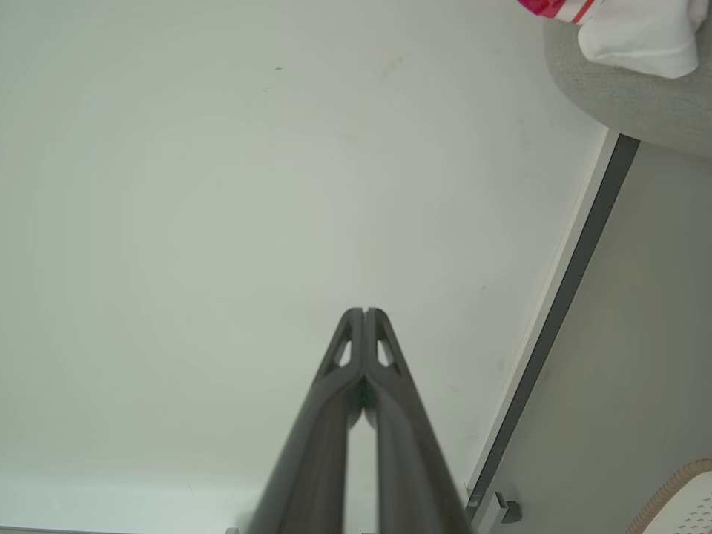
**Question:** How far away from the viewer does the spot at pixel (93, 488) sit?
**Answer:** 91.9 cm

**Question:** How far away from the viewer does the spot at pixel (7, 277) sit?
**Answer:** 65.9 cm

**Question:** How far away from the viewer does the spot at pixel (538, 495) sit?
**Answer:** 74.4 cm

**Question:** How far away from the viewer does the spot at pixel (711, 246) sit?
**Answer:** 45.0 cm

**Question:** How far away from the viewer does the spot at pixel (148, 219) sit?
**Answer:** 62.4 cm

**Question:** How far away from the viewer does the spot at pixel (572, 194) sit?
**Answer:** 61.8 cm

